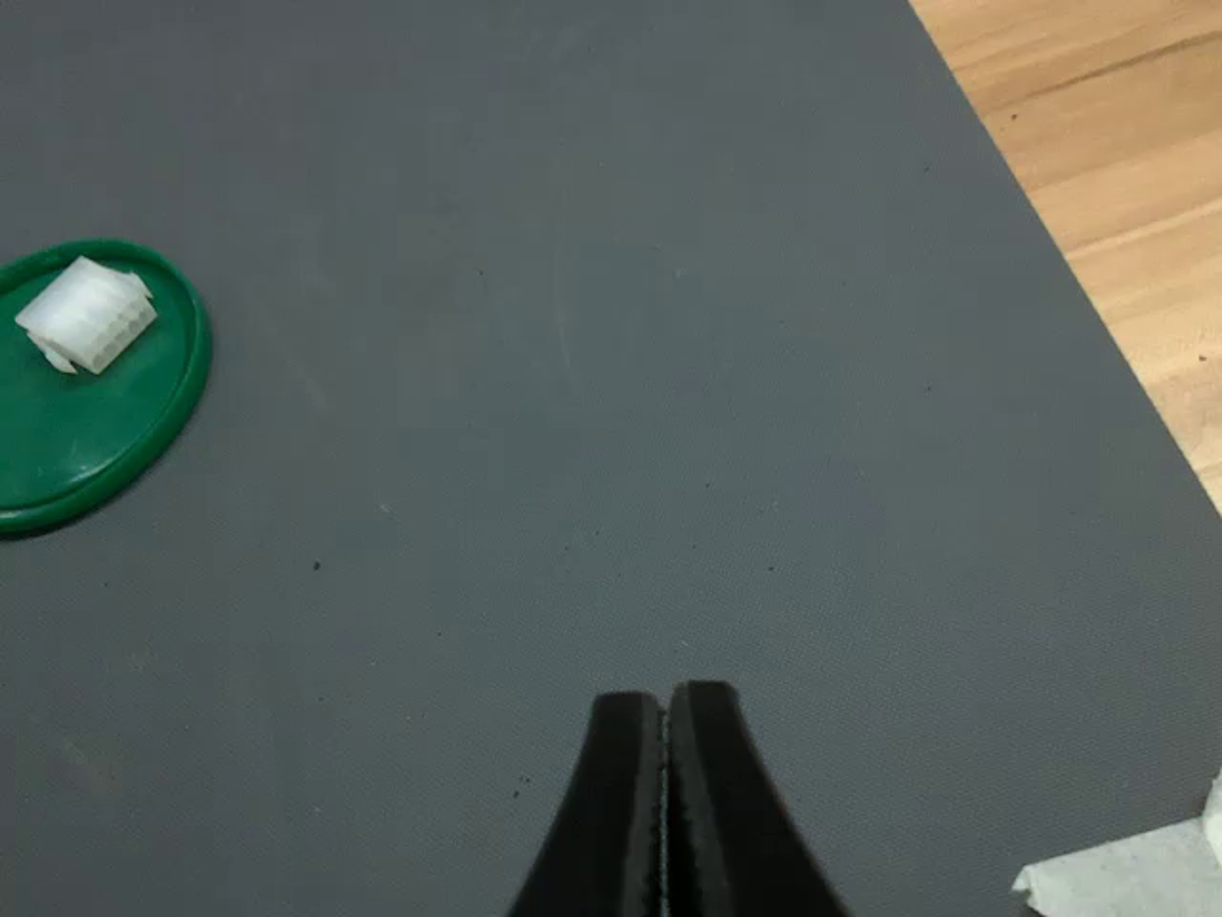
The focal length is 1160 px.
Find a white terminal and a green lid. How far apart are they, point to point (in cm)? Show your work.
White terminal: at (86, 314), depth ≈ 30.1 cm
Green lid: at (77, 449), depth ≈ 29.4 cm
Offset across the image ≈ 3.5 cm
Depth offset = 30.1 - 29.4 = 0.7 cm
Total distance = √(offset across the image² + depth offset²) = √(3.5² + 0.7²) = 3.6 cm
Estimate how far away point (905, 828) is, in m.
0.215
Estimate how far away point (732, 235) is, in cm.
29.2
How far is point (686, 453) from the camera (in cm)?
26.4
